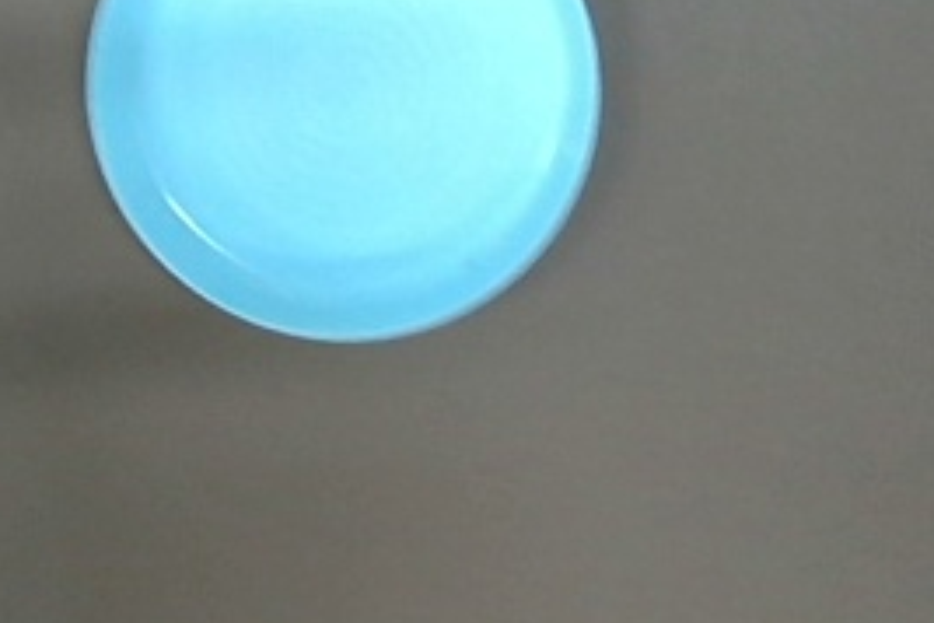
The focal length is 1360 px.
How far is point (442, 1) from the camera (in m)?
0.494
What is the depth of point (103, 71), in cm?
49.3
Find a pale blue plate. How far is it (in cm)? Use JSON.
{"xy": [344, 89], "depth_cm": 50.4}
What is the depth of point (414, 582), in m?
0.565
